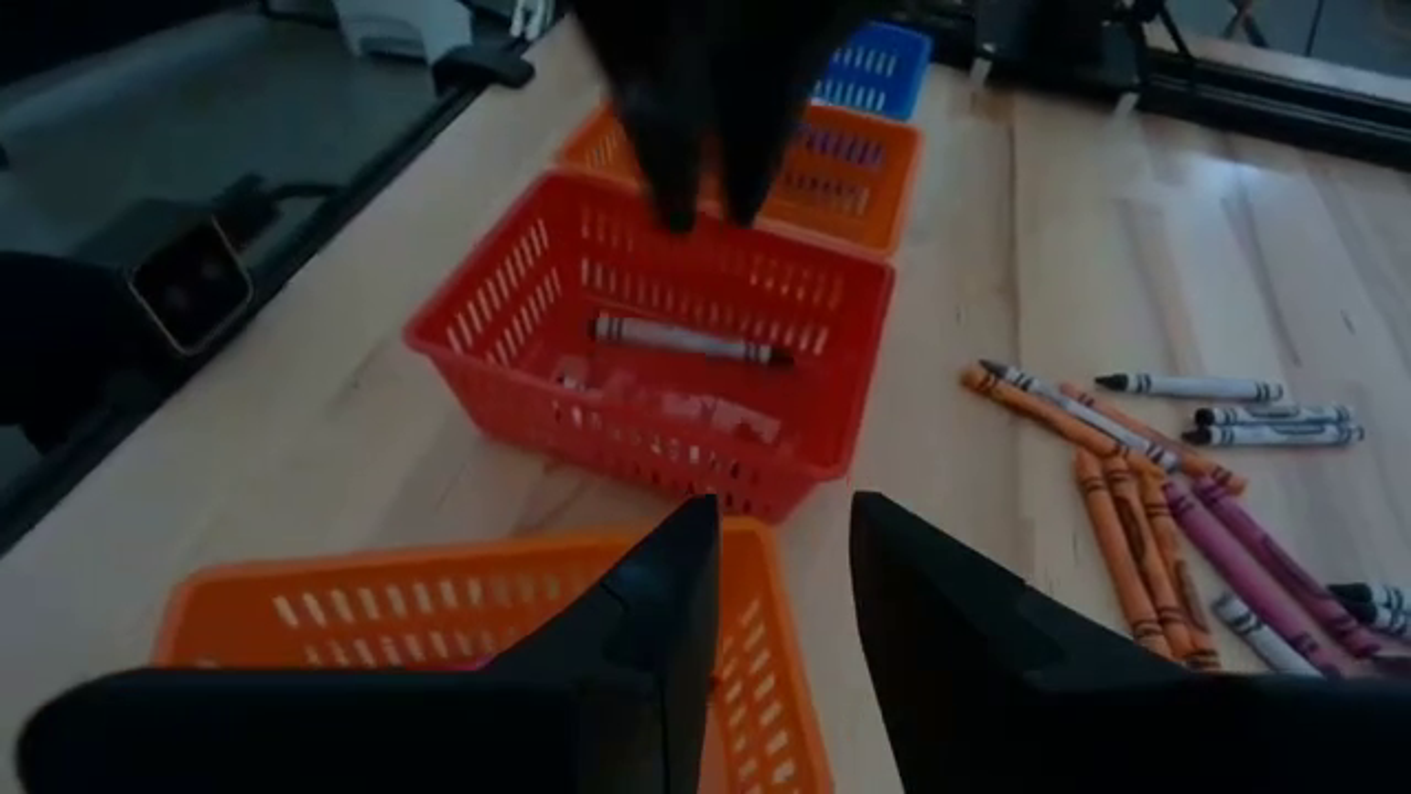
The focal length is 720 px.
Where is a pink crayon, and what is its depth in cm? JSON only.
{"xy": [1251, 583], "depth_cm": 27.0}
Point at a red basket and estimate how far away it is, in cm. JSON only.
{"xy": [752, 420], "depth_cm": 29.9}
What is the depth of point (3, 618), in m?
0.214
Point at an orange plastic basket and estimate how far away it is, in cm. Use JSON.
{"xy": [841, 195], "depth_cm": 38.6}
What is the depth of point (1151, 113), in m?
0.529
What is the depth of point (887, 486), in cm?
28.6
